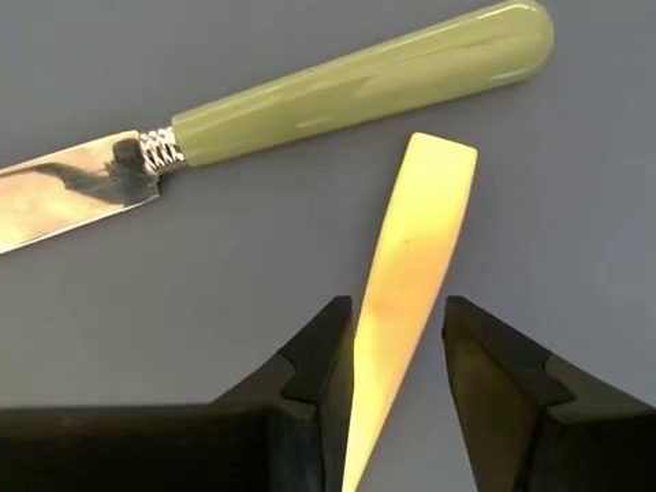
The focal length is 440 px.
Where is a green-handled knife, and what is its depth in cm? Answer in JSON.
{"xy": [332, 101], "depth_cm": 11.4}
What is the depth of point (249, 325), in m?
0.127
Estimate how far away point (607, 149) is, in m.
0.124
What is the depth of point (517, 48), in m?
0.113
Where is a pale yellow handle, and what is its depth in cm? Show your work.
Pixel: (410, 234)
Opposite edges: (360, 305), (425, 324)
Apparent size = sqrt((425 - 360)^2 + (324 - 305)^2) = 68 px
True size ≈ 1.9 cm
Distance = focal length * true size / apparent size = 440 * 1.9 / 68 = 12.3 cm
